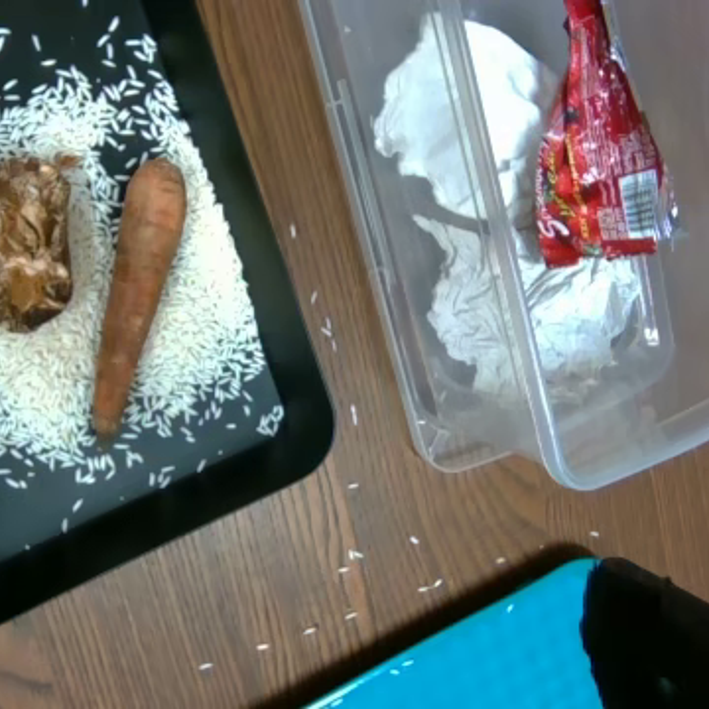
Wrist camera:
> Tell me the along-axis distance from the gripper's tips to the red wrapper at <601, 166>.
Around 27 cm to go.
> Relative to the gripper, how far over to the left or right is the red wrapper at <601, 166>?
Looks like 17 cm to the right.
